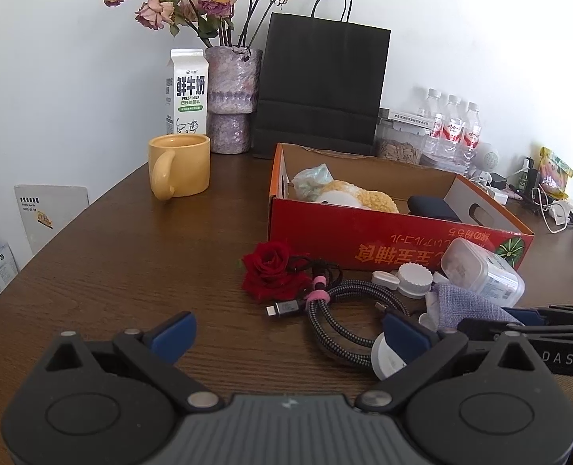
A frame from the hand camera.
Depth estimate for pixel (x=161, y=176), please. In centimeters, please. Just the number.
34.1
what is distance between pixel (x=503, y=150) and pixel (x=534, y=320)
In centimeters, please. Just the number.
73.2
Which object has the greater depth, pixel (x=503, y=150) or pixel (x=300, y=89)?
pixel (x=503, y=150)
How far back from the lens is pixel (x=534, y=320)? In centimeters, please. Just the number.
18.3
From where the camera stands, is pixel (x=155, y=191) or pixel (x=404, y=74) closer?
pixel (x=155, y=191)
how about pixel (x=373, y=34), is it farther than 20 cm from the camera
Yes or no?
Yes.
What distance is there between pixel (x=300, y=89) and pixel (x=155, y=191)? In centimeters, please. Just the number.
37.3
